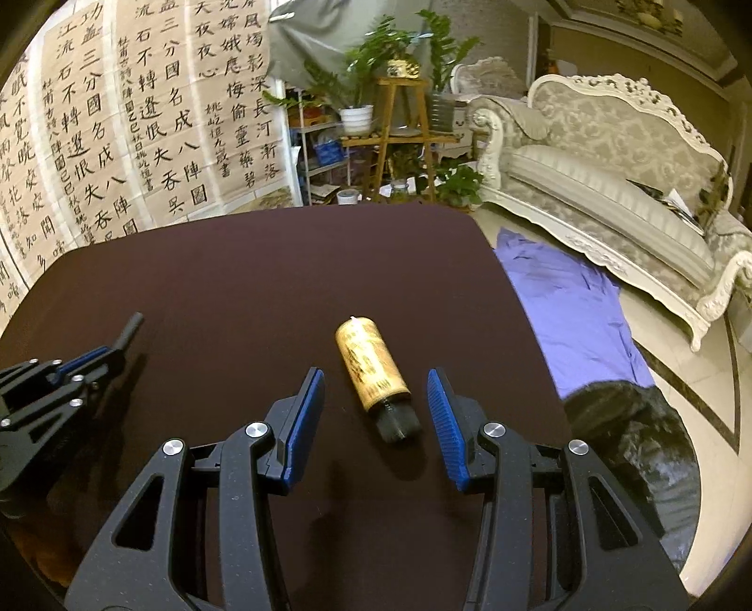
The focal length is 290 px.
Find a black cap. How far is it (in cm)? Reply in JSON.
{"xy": [397, 419], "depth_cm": 12.4}
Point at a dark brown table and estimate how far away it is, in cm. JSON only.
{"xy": [235, 273], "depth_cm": 22.9}
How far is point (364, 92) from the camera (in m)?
1.05
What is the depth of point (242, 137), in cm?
87.9
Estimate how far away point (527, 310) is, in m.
1.03
